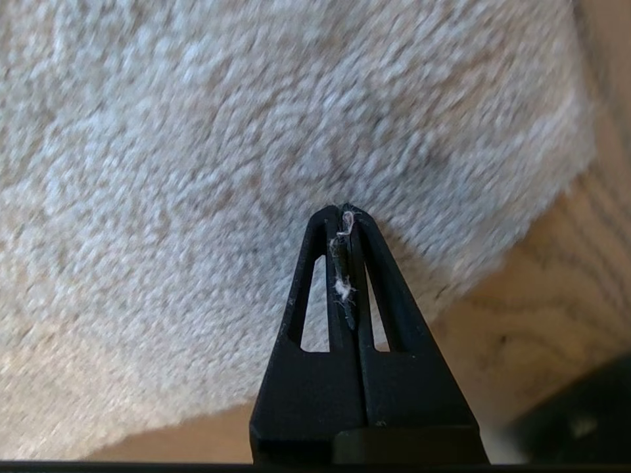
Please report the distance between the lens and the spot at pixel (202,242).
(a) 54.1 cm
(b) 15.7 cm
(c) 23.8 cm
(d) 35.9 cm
(b) 15.7 cm
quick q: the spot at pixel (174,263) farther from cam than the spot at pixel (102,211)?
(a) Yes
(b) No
(a) Yes
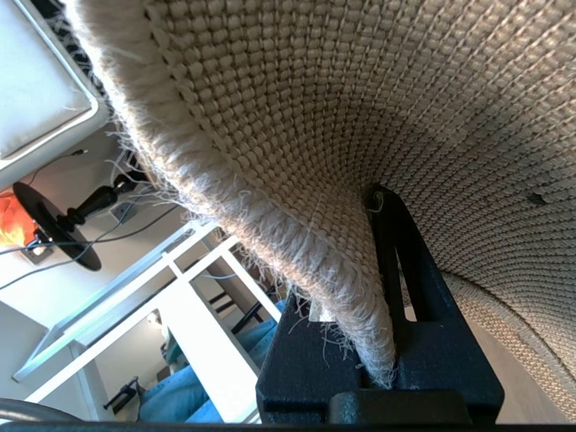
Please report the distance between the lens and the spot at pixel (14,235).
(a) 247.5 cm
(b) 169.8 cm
(b) 169.8 cm
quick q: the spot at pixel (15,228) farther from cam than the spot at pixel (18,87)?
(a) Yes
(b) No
(a) Yes
